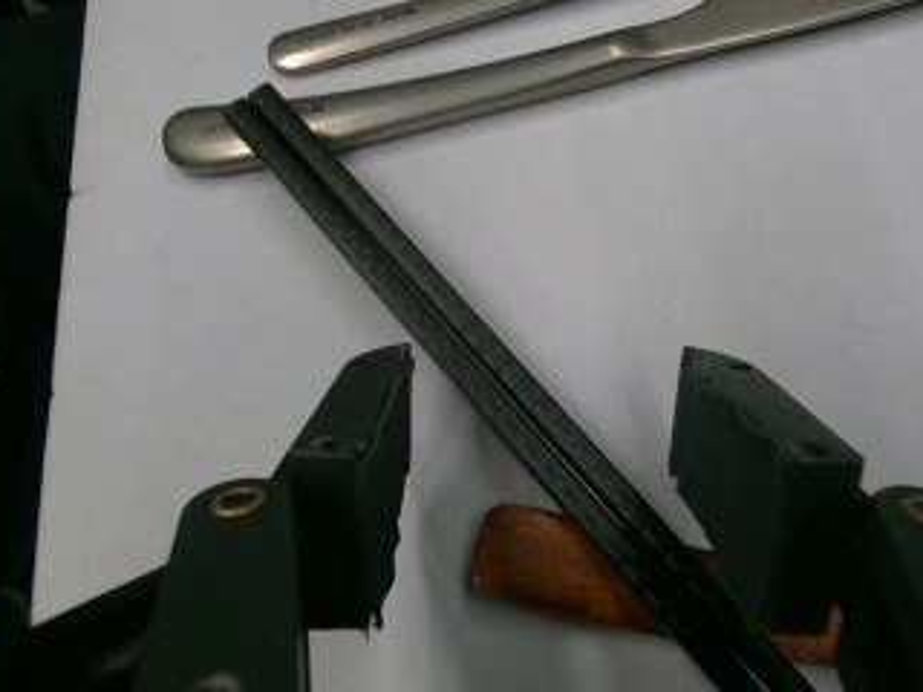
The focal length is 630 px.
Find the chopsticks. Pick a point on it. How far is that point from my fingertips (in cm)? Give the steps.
Where the fingertips would meet: pixel (530, 382), depth ≈ 11.2 cm
Chopsticks: pixel (448, 327), depth ≈ 11.7 cm
Forward = object depth - fingertip depth = 11.7 - 11.2 = 0.5 cm
Right of the fingertips ≈ -1.5 cm
Down from the fingertips ≈ -1.0 cm
Straight-line distance = sqrt(forward^2 + right^2 + down^2) = sqrt(0.5^2 + (-1.5)^2 + (-1.0)^2) = 1.9 cm
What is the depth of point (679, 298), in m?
0.125
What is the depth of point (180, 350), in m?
0.131
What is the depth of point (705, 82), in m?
0.144
